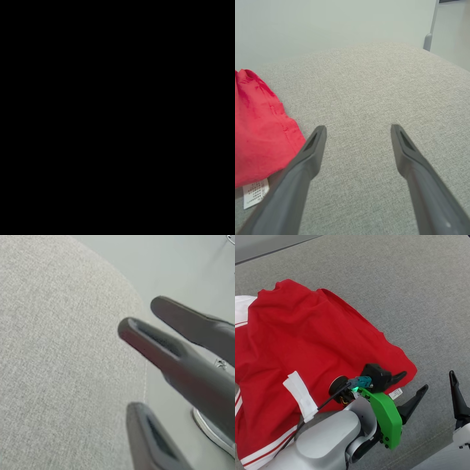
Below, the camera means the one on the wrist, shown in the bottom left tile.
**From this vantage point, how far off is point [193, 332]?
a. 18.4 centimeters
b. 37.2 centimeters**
a. 18.4 centimeters

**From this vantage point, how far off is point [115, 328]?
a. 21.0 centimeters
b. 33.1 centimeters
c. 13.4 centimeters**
b. 33.1 centimeters

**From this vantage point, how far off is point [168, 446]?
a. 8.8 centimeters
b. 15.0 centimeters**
a. 8.8 centimeters

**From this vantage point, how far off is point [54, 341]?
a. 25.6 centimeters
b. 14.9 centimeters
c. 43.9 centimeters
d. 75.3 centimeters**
a. 25.6 centimeters

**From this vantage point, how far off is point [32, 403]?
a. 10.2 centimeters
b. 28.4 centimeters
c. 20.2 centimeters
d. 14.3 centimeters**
c. 20.2 centimeters

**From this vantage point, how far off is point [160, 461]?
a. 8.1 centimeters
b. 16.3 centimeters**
a. 8.1 centimeters

